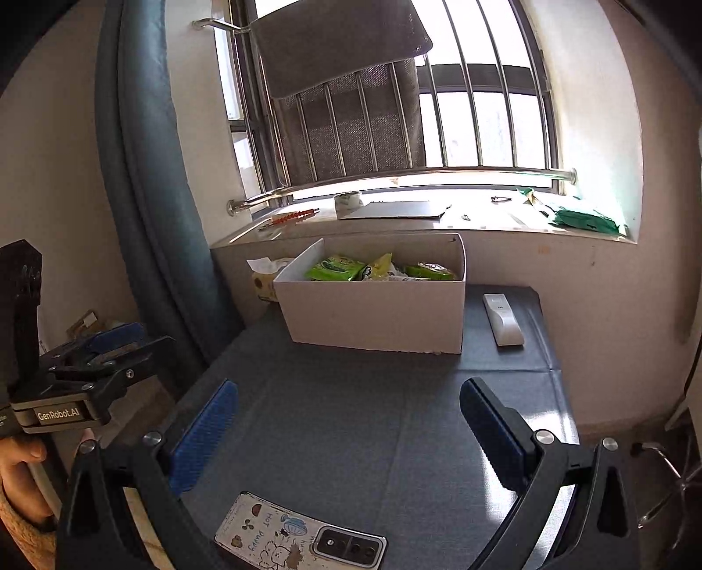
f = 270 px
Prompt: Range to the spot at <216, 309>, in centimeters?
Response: about 75.7 cm

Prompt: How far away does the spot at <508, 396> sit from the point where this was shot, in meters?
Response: about 0.281 m

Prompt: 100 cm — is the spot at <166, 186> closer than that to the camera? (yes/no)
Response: yes

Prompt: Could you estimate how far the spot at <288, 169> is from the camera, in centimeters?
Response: about 101.8 cm

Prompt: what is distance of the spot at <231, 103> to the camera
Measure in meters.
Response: about 0.832 m

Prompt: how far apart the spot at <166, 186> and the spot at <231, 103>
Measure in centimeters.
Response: about 59.8 cm

